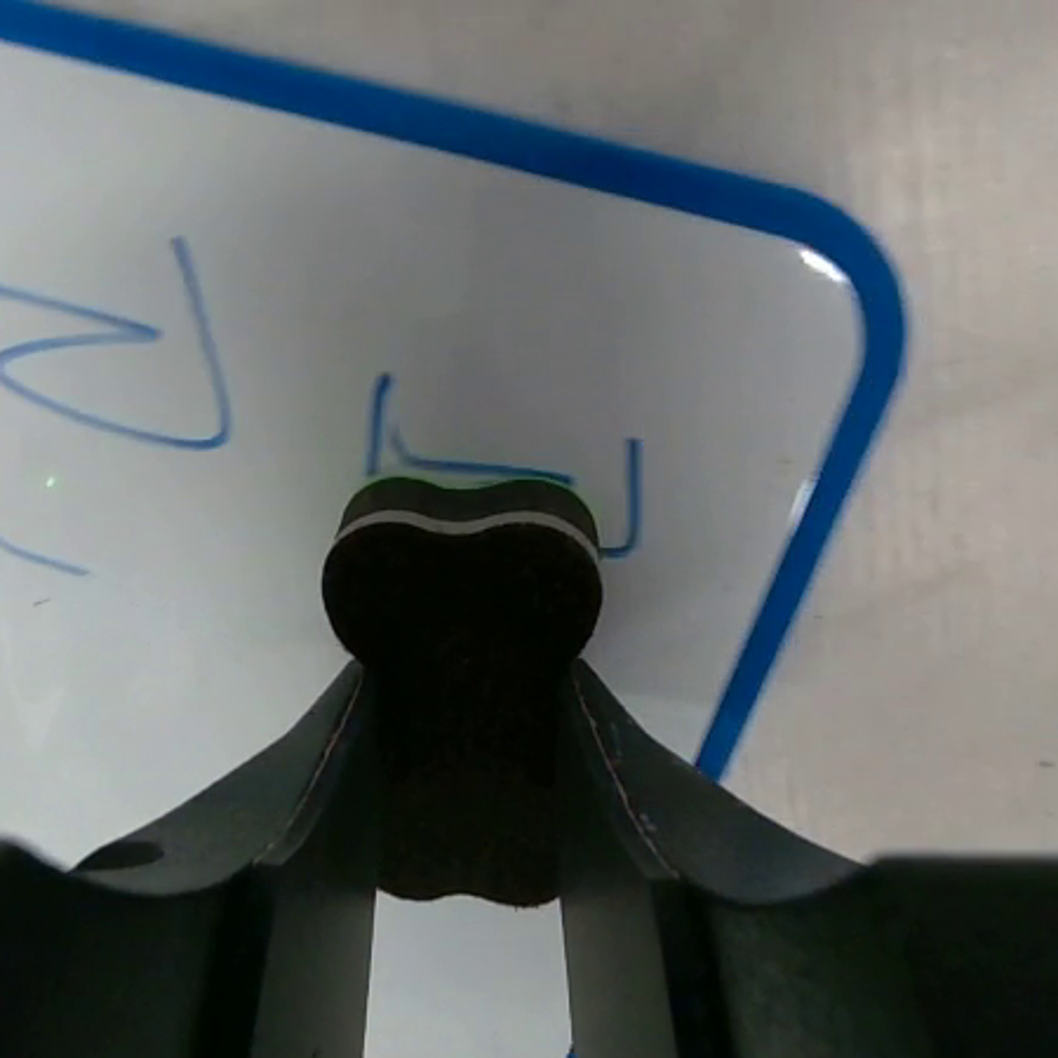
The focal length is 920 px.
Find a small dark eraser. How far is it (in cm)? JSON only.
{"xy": [461, 593], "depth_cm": 13.8}
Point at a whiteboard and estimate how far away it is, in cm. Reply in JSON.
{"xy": [90, 306], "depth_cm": 14.7}
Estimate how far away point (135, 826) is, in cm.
19.7
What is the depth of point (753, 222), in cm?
12.3
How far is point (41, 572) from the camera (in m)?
0.173
